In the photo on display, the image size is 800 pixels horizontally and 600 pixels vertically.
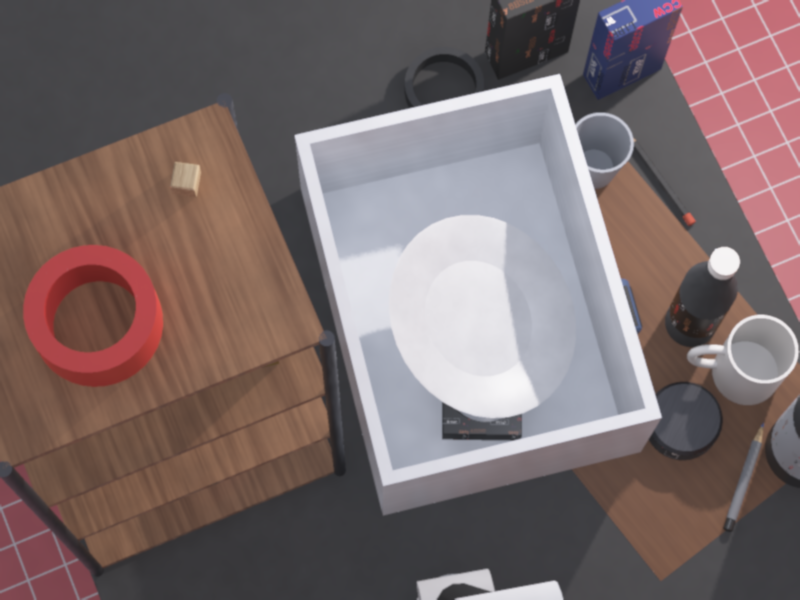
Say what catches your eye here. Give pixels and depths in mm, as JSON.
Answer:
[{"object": "block", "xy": [185, 179], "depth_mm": 1656}]

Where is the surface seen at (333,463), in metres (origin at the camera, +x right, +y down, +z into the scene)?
(-0.073, 0.179, 2.115)

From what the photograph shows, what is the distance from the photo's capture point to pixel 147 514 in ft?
7.033

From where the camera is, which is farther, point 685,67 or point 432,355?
point 685,67

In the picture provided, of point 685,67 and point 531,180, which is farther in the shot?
point 685,67

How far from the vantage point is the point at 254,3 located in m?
2.333

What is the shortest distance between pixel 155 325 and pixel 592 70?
845 millimetres

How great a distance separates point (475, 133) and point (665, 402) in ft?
1.223

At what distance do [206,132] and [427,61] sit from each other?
65.6cm

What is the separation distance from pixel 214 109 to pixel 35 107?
657 mm

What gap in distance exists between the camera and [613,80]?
89.05 inches

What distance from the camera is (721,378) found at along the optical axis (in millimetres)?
2168

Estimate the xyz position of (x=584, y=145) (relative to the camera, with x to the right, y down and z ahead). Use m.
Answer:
(0.217, -0.181, 2.262)

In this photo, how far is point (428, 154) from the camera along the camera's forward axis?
87.57 inches

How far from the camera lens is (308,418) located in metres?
1.990

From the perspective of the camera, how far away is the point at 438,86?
2.305 m

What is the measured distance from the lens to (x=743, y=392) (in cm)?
214.9

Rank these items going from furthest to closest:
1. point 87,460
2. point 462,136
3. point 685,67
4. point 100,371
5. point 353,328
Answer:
point 685,67, point 462,136, point 353,328, point 87,460, point 100,371
